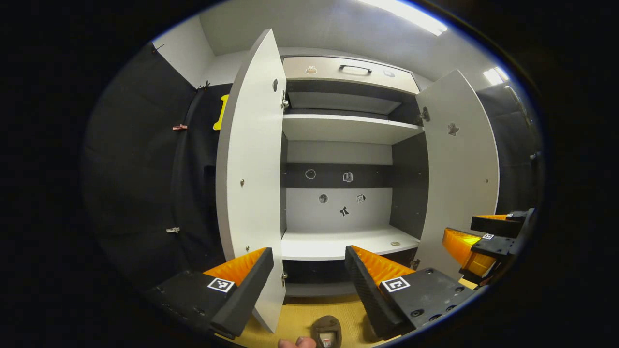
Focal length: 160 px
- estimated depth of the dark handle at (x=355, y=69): 16.1 inches
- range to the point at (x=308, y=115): 17.0 inches
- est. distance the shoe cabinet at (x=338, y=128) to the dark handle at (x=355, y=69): 10.8 inches
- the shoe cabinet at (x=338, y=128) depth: 20.1 inches
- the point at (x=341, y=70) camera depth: 16.1 inches
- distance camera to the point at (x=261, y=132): 9.5 inches
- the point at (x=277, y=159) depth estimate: 14.8 inches
